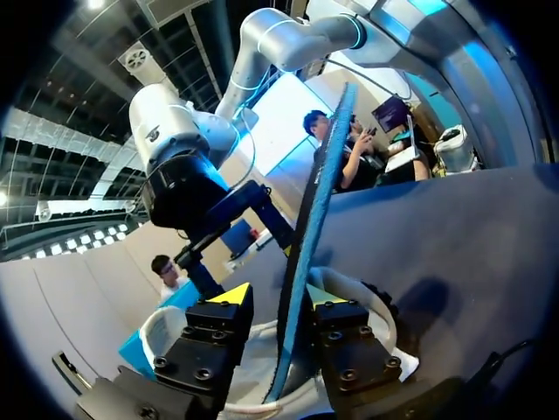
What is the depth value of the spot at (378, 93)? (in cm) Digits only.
205.4
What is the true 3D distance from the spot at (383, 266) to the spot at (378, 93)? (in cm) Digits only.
297.9
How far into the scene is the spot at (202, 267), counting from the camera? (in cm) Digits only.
19.2
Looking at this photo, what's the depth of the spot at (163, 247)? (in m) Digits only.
2.291
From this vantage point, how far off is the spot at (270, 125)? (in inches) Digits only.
70.1
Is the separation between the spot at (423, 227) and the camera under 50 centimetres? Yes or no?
yes
